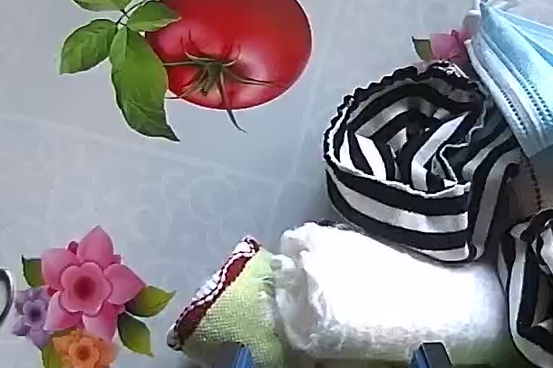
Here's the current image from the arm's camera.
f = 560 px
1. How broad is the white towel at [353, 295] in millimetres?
32
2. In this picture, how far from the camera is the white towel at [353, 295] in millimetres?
141
